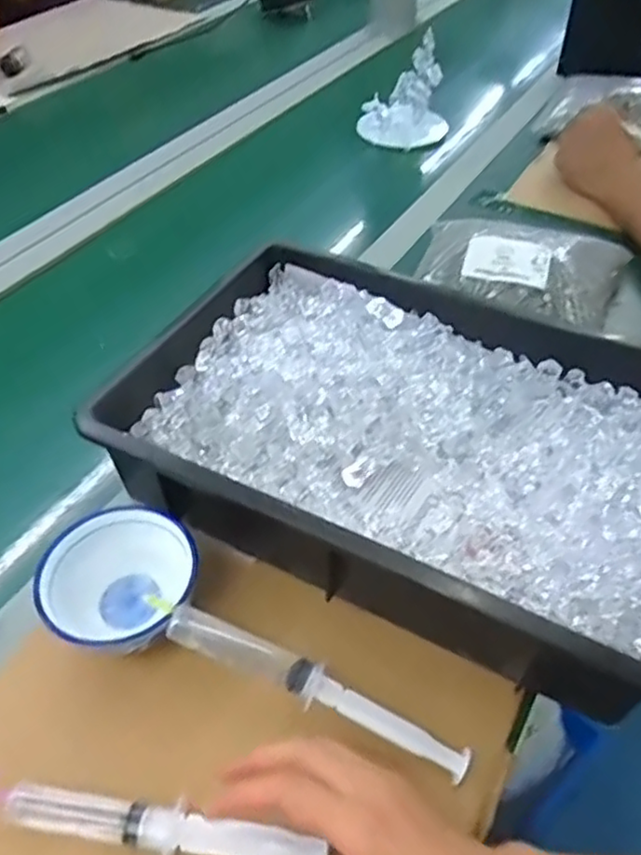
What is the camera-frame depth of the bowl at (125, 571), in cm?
44.5
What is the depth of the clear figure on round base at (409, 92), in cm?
102.1
